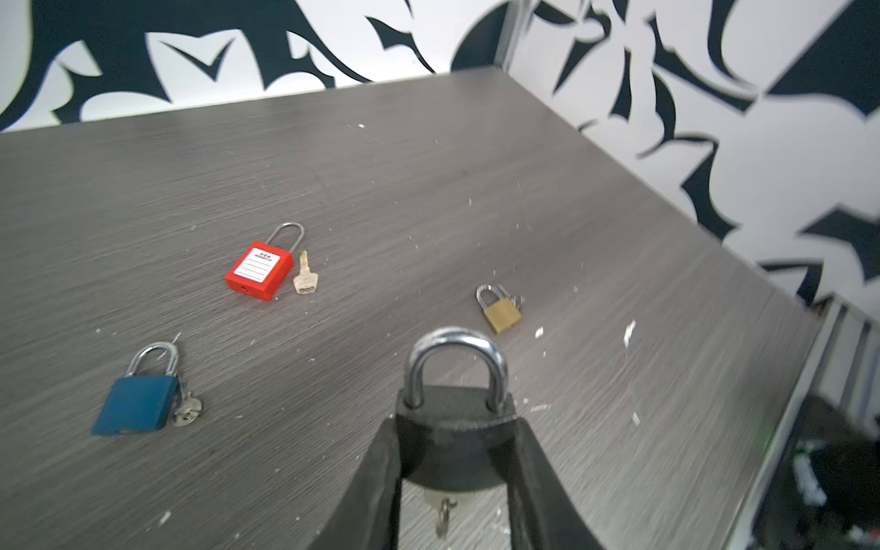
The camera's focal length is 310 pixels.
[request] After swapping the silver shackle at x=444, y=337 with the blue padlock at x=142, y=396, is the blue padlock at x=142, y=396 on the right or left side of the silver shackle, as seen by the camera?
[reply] right
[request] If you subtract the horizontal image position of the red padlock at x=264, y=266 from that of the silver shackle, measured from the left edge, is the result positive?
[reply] yes
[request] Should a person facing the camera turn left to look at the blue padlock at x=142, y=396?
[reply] no
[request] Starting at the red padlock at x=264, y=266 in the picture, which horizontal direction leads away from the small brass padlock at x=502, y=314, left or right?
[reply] left
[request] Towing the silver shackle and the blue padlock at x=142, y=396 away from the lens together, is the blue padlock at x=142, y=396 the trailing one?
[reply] no
